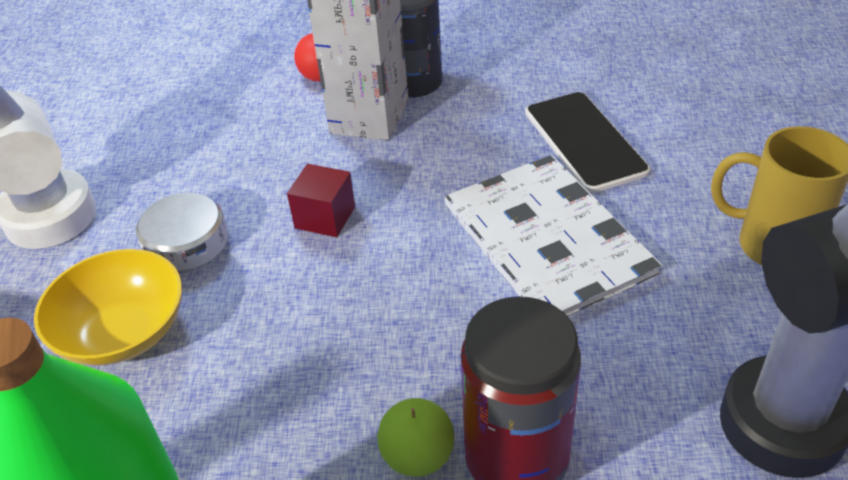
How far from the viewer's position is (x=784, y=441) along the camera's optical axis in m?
0.645

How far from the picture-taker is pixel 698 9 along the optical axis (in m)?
1.142

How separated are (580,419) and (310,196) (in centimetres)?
33.4

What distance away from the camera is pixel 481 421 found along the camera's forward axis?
60.2 centimetres

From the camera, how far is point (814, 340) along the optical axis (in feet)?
1.909

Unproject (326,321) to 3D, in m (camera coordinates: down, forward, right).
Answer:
(0.075, 0.798, -0.089)

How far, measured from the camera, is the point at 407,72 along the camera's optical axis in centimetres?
100.9

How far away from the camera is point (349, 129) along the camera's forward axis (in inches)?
38.75

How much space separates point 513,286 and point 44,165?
0.461 meters

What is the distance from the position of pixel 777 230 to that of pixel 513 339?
183 mm

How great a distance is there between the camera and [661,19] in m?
1.130

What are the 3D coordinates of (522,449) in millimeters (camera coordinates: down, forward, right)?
(145, 606, 68)

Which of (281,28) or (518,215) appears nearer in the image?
(518,215)

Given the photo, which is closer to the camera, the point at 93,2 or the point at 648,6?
the point at 648,6

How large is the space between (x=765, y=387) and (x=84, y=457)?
1.560 feet

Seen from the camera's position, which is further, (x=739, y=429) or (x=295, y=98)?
(x=295, y=98)

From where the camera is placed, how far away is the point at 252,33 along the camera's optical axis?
1.161 metres
